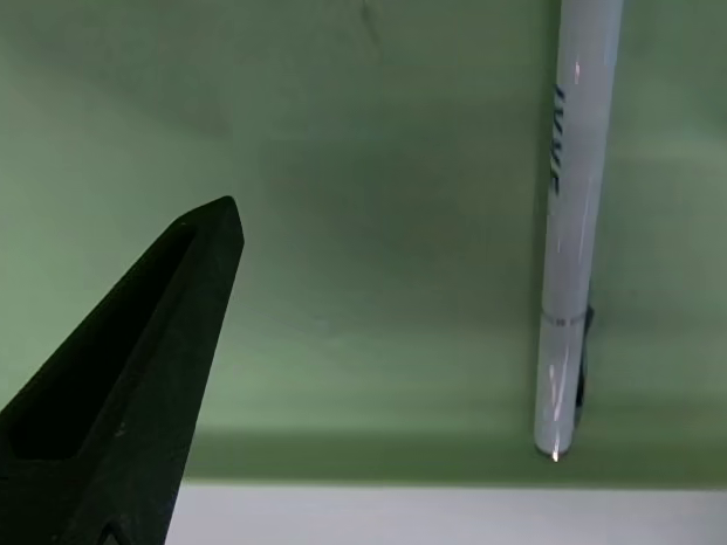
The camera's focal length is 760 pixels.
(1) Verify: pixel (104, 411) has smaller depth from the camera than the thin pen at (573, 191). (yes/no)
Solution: Yes.
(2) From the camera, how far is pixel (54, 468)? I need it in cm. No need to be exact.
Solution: I'd say 7 centimeters.
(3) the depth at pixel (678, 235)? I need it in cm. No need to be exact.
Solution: Pixel (678, 235) sits about 14 centimeters away.
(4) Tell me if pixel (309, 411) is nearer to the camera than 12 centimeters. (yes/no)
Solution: No.
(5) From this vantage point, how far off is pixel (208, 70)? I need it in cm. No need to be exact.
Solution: The camera is 13 centimeters from pixel (208, 70).
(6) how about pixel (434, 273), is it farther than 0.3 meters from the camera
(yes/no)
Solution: No.
